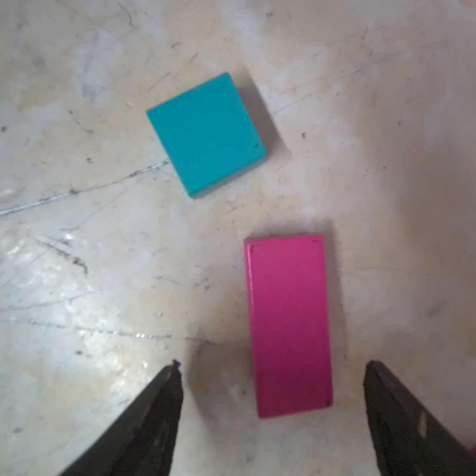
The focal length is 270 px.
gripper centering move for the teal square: 22 millimeters to the left and 76 millimeters up
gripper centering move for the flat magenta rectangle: 7 millimeters to the right and 18 millimeters up
